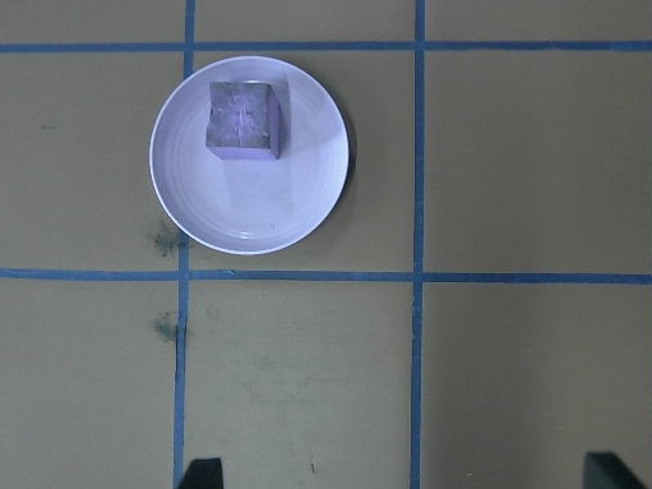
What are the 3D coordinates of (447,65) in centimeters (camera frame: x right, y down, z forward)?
(12.5, -18.4, 60.3)

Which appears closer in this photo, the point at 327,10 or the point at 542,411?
the point at 542,411

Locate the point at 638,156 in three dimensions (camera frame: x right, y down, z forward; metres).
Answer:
(0.316, -0.089, 0.581)

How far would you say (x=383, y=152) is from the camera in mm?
605

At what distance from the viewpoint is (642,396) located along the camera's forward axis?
569 mm

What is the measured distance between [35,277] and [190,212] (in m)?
0.181

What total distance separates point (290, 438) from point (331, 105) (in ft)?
1.109

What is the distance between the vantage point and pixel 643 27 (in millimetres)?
587

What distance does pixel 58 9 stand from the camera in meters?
0.644

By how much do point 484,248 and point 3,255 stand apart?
0.501 metres

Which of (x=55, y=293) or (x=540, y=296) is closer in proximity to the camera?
(x=540, y=296)

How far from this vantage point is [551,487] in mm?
572

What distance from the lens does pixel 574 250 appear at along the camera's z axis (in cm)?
58.2

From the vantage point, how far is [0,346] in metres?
0.631

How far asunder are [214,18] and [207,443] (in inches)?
17.34

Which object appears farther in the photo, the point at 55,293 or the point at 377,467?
the point at 55,293

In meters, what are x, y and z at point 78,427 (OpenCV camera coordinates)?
(-0.255, 0.189, 0.619)

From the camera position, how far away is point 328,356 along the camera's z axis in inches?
23.60

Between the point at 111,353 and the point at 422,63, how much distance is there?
0.439m

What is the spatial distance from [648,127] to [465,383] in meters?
0.319

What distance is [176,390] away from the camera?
24.09 inches
